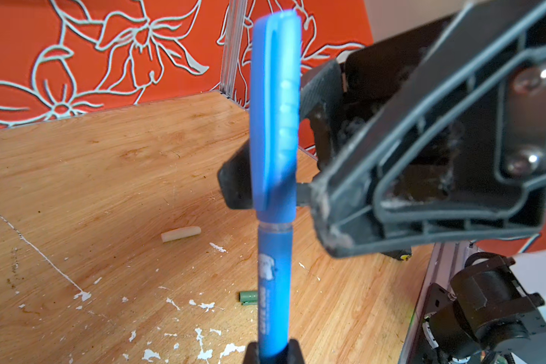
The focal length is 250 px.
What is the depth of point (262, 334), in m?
0.086
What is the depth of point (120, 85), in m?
0.590
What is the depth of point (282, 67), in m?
0.069
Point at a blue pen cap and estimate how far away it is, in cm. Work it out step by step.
Pixel: (278, 29)
Edges: (249, 116), (299, 117)
Size in pixels = √((299 − 249)² + (117 − 116)²) = 50 px
True size ≈ 1.4 cm
Depth = focal length × true size / size in pixels = 250 × 1.4 / 50 = 7.0 cm
